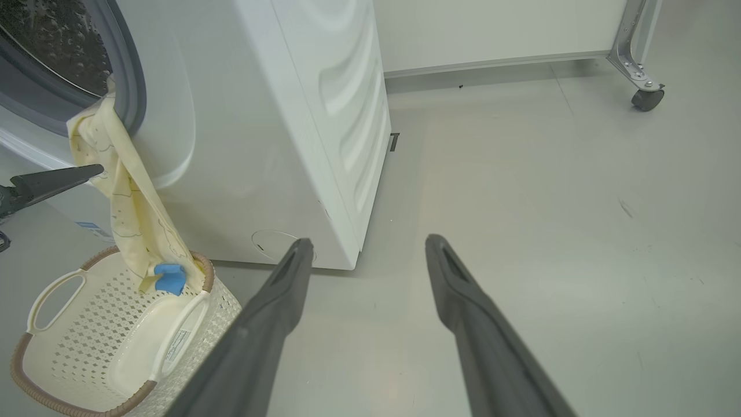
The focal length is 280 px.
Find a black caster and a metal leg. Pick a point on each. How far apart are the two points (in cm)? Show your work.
Black caster: at (647, 100), depth ≈ 65.6 cm
Metal leg: at (634, 73), depth ≈ 68.5 cm
Offset across the image ≈ 8.0 cm
Depth offset = 68.5 - 65.6 = 2.9 cm
Straight-line distance = √(offset across the image² + depth offset²) = √(8.0² + 2.9²) = 8.5 cm
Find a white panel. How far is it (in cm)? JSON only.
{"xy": [491, 29], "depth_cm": 75.6}
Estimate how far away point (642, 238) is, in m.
0.471
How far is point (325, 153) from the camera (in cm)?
37.5
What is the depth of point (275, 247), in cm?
48.0
